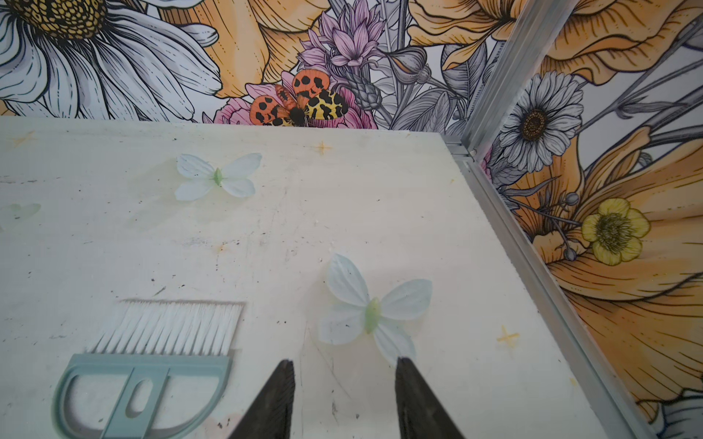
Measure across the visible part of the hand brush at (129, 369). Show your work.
Actual size ≈ 11.3 cm
Edges: (66, 368), (228, 372)
Size in pixels = √((228 − 66)² + (372 − 368)²) = 162 px
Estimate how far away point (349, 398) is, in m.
0.183
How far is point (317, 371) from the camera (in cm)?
19.2
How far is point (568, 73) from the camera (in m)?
0.303
